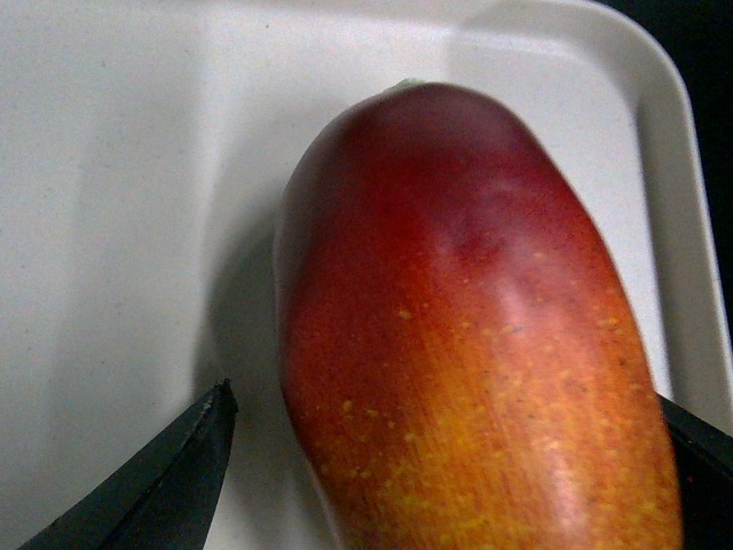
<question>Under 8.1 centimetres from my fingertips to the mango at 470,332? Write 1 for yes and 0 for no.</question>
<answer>1</answer>
